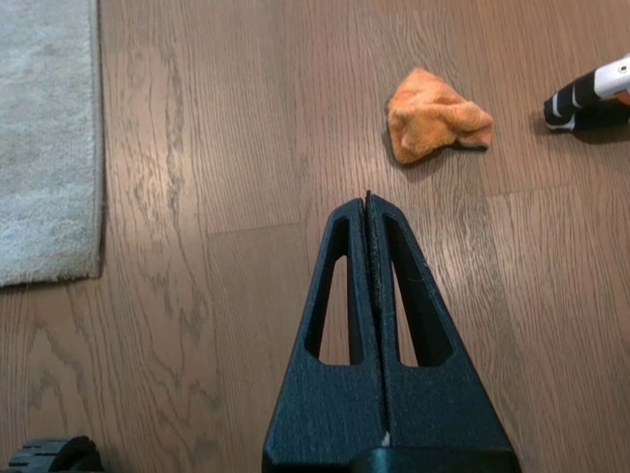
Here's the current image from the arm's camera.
the surface at 149,232 further than 0.3 m from cam
Yes or no?
Answer:
yes
checking depth order, the surface at 553,467 or the surface at 624,38 nearer the camera?
Answer:
surface at 553,467
Which has the larger distance to the camera, the surface at 293,66 or the surface at 71,454?
Answer:
surface at 293,66
camera to the surface at 194,373 distance pls
In m, please. Digits only.
Answer:
0.619
What distance separates the surface at 195,322 from the camera? In m, please. Digits only.
Answer:
0.631
